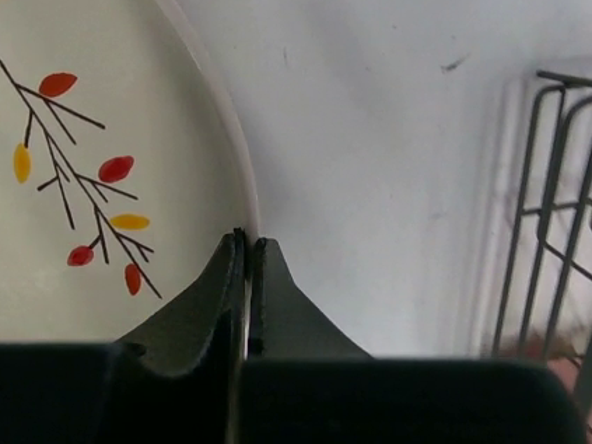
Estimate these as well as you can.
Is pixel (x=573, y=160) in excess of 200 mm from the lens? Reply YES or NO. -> YES
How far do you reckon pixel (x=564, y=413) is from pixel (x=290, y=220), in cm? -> ~23.8 cm
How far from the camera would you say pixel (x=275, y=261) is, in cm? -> ~12.4 cm
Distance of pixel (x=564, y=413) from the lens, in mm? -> ~32 mm
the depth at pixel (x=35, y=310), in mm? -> ~196 mm
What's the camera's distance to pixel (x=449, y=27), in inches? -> ~9.2 in
